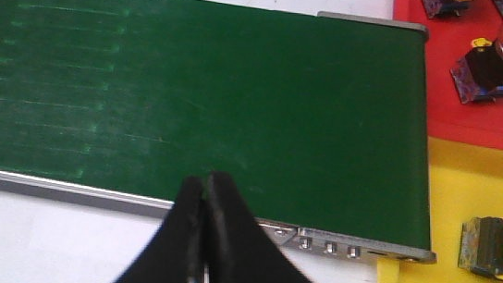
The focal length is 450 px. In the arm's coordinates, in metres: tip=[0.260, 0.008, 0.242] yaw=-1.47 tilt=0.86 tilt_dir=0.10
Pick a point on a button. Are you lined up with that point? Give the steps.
Button: at (483, 247)
Where the gripper would land if lowered vertically: (217, 279)
Gap right in the picture ≈ 0.173 m
Gap up in the picture ≈ 0.021 m
Picture right, in the arm's axes = (cos(yaw), sin(yaw)) = (cos(-1.47), sin(-1.47)) = (0.101, -0.995)
Picture up, in the arm's axes = (-sin(yaw), cos(yaw)) = (0.995, 0.101)
Move = gap right × picture right + gap up × picture up = 0.173 × (0.101, -0.995) + 0.021 × (0.995, 0.101) = (0.038, -0.170) m
New position = tip + move = (0.260, 0.008) + (0.038, -0.170) = (0.298, -0.162) m
Length of the move = √(0.038² + (-0.170)²) = 0.174 m
Lined up (within 0.02 m)? 0.174 ≥ 0.02, so no
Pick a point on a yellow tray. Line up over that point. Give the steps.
Yellow tray: at (447, 226)
Where the gripper would land if lowered vertically: (217, 279)
Gap right in the picture ≈ 0.167 m
Gap up in the picture ≈ 0.040 m
Picture right, in the arm's axes = (cos(yaw), sin(yaw)) = (cos(-1.47), sin(-1.47)) = (0.101, -0.995)
Picture up, in the arm's axes = (-sin(yaw), cos(yaw)) = (0.995, 0.101)
Move = gap right × picture right + gap up × picture up = 0.167 × (0.101, -0.995) + 0.040 × (0.995, 0.101) = (0.057, -0.162) m
New position = tip + move = (0.260, 0.008) + (0.057, -0.162) = (0.317, -0.154) m
Length of the move = √(0.057² + (-0.162)²) = 0.172 m
Already lined up (within 0.02 m)? 0.172 ≥ 0.02, so no
